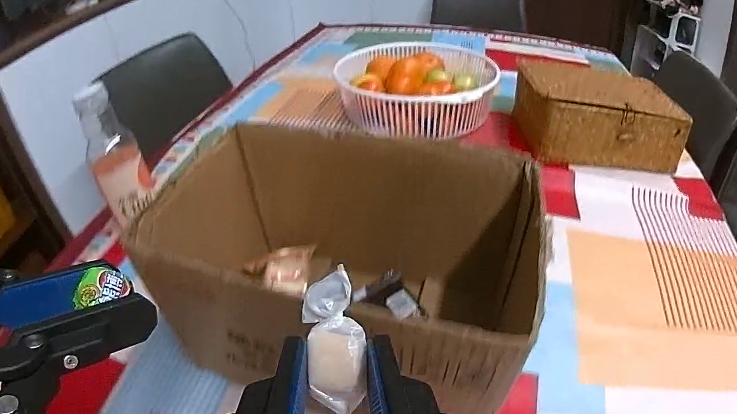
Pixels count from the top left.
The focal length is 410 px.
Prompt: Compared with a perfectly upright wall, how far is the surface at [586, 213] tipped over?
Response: Roughly 90°.

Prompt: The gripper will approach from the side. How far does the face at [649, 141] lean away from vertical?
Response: Roughly 3°.

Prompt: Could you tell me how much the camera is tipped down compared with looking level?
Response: Roughly 39°.

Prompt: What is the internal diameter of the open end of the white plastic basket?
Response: Roughly 256mm.

